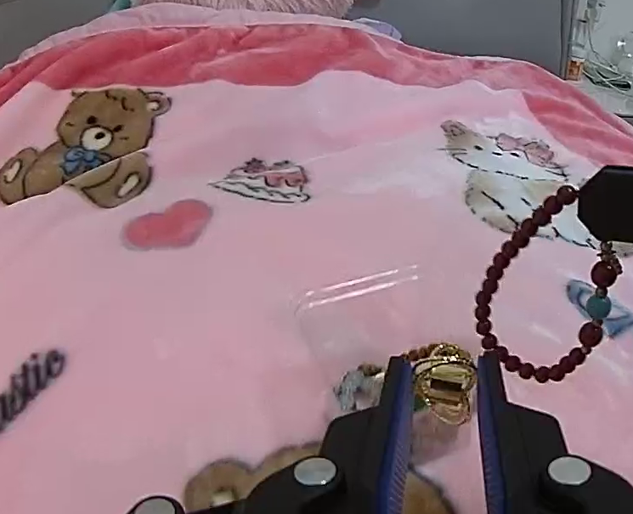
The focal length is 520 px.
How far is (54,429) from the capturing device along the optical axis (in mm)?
278

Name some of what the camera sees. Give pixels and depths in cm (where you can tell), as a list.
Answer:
- bracelet (534, 307)
- pink blanket (32, 290): 36.6 cm
- small gold ornament (442, 382): 13.0 cm
- clear plastic bag (364, 302)

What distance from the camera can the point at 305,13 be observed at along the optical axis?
78.7 cm

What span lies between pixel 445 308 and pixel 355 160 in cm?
23.9

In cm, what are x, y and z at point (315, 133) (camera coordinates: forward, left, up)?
(58.7, 0.4, 13.9)

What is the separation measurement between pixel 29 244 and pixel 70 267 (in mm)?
61

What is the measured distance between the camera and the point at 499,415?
92mm

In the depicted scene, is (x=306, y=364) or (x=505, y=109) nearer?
(x=306, y=364)

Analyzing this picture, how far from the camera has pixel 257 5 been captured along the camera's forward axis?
0.75m

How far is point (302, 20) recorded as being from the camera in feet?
2.41

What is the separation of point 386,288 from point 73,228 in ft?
0.92

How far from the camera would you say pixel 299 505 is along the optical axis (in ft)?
0.24

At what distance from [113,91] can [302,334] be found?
1.367 ft

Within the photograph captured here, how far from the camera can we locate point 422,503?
0.25m

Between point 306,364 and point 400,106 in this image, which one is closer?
point 306,364

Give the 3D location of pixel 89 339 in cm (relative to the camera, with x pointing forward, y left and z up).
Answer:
(33.5, 15.9, -5.5)

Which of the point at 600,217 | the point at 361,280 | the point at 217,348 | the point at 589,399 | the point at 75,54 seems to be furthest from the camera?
the point at 75,54

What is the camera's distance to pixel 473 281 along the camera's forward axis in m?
0.38
